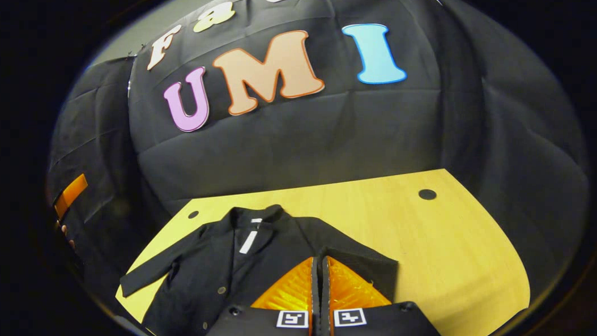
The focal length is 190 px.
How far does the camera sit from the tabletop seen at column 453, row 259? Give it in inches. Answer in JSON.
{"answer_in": 8.8}
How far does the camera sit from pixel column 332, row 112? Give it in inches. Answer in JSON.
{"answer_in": 23.6}
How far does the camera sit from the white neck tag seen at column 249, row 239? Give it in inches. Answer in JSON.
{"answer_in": 17.6}
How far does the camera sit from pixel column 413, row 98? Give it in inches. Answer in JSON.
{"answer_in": 20.1}
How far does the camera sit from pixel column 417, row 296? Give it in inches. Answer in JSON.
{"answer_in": 7.3}
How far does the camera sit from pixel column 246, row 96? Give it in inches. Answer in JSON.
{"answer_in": 24.8}
